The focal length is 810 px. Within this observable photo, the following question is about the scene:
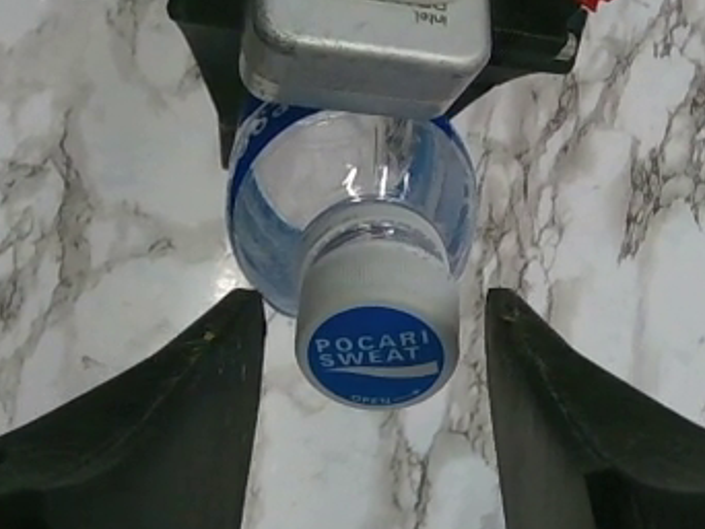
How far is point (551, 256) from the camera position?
1.529 ft

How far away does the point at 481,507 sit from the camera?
49.1 cm

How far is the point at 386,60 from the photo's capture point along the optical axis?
132mm

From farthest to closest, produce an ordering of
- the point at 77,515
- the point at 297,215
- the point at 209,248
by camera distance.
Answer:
the point at 209,248 > the point at 297,215 > the point at 77,515

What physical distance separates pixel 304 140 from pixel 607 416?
0.10 metres

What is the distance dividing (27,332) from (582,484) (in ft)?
1.28

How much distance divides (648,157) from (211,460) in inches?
16.27

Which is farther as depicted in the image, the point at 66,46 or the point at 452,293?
the point at 66,46

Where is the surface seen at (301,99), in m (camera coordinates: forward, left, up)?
(0.145, 0.009, 0.030)

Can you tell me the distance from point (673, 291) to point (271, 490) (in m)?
0.27

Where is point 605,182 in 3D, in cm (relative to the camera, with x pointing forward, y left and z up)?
(46.3, -14.8, 4.8)

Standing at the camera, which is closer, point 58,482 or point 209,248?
point 58,482

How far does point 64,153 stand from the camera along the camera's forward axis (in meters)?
0.40

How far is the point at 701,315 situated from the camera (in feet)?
1.63

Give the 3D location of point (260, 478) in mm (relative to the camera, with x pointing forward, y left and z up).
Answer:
(457, 49, -116)

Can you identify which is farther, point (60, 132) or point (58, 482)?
point (60, 132)

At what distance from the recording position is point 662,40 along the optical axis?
45.2 centimetres

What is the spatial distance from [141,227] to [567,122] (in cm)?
24.0

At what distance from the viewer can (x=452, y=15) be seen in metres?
0.13

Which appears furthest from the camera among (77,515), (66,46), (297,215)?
(66,46)

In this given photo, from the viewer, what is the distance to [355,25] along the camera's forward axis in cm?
13.0

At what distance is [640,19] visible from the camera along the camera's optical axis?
44.6cm

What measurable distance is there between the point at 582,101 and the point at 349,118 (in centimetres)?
31.6
